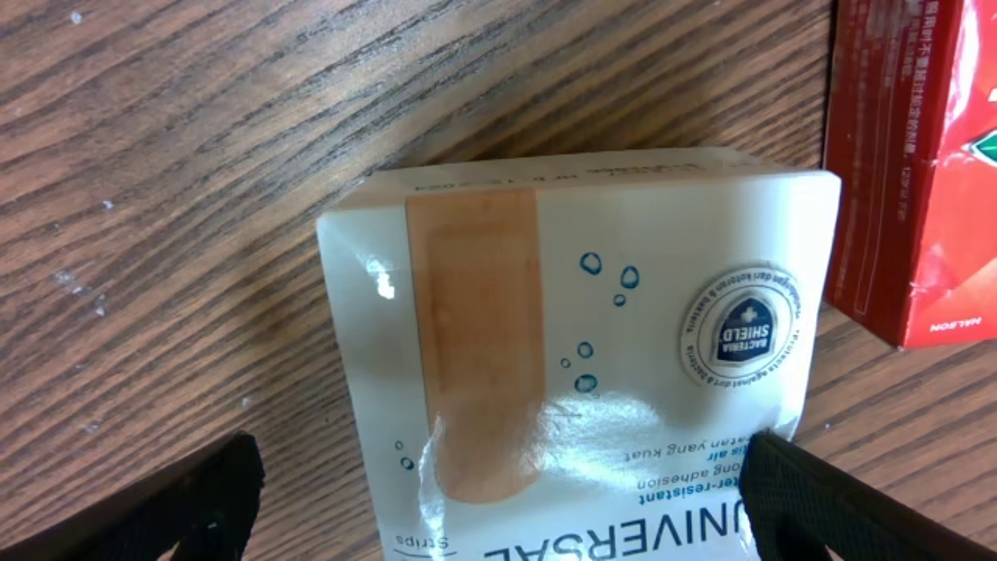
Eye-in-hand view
(1) Should you shift left or right to be lined up with the red box located at (x=912, y=111)?
Solution: Right.
(2) camera to the red box located at (x=912, y=111) distance pls
Solution: 8.4 cm.
